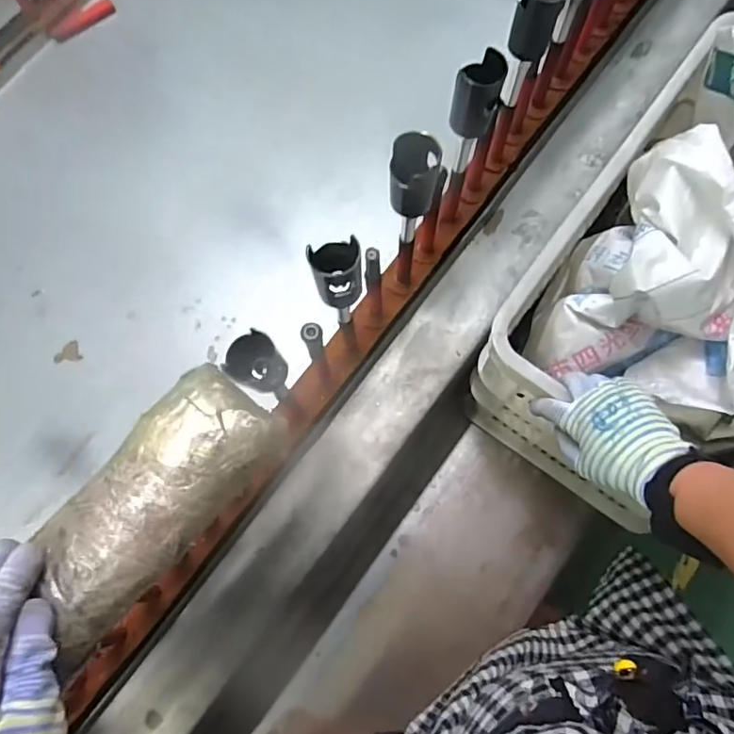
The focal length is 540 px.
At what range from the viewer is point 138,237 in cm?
76.2

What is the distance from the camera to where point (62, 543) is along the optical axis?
32.1cm

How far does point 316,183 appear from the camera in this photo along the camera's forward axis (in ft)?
2.57

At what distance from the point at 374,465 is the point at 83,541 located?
0.36m

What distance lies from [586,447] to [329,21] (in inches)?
30.01

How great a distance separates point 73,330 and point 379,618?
1.899 ft

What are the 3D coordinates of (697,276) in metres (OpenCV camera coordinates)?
(0.322, -0.085, 0.515)

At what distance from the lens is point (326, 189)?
777 millimetres

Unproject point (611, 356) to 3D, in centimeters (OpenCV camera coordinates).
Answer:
(30.3, -1.0, 65.0)

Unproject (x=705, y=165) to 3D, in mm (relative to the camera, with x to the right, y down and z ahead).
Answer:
(321, -188, 511)

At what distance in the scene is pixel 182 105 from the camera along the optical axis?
0.83 metres

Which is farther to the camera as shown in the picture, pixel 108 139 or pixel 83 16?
pixel 83 16

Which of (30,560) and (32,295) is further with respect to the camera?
(32,295)

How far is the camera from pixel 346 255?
1.465ft

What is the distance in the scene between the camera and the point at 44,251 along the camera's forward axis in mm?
737

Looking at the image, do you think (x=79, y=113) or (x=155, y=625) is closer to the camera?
(x=155, y=625)

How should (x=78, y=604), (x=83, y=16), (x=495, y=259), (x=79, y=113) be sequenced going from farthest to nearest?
(x=83, y=16), (x=79, y=113), (x=495, y=259), (x=78, y=604)

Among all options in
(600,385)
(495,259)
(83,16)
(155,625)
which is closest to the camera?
(600,385)

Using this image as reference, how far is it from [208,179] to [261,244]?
13.3 cm

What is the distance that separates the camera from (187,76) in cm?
84.9

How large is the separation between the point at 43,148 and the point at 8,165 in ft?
0.16

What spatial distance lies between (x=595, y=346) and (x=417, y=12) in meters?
0.59

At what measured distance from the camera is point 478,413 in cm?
81.6
